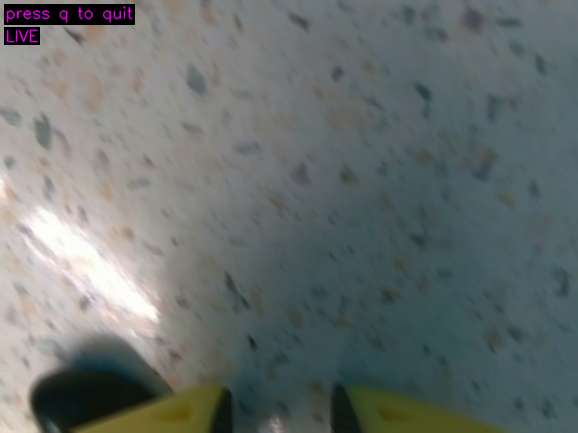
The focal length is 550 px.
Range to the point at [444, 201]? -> 8.3 centimeters.
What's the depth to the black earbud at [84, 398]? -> 9.0 centimeters.
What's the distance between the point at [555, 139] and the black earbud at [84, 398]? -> 8.4 centimeters.
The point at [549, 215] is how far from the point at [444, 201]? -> 1.6 centimeters.
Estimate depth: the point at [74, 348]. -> 9.5 centimeters.
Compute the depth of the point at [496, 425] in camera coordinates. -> 9.2 centimeters.
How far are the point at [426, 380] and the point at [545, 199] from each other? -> 3.5 centimeters.
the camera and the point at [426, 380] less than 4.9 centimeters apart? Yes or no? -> No.
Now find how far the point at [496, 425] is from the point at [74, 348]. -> 7.4 centimeters.
